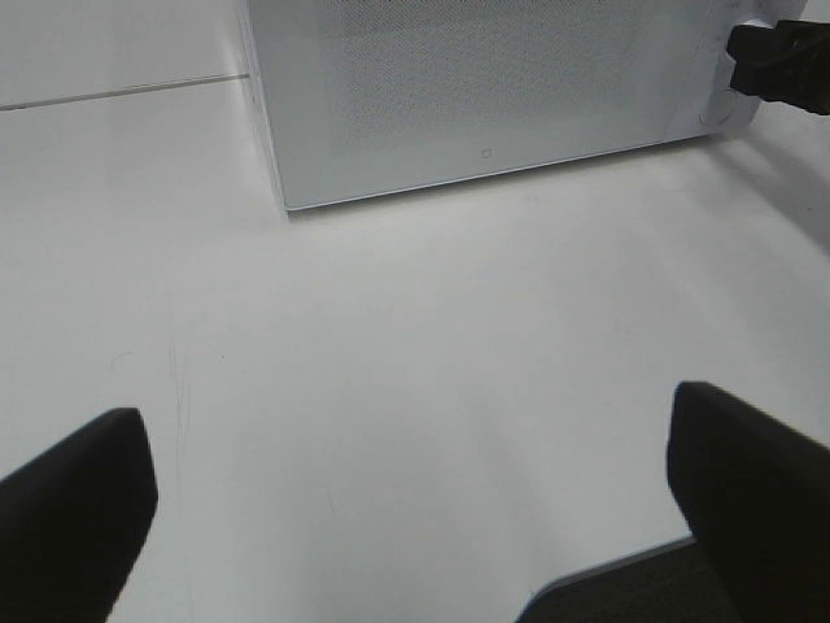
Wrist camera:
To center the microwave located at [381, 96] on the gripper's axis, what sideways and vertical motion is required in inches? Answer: left: 0.6 in, up: 1.4 in
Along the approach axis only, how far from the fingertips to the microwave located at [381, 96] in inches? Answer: 14.5 in
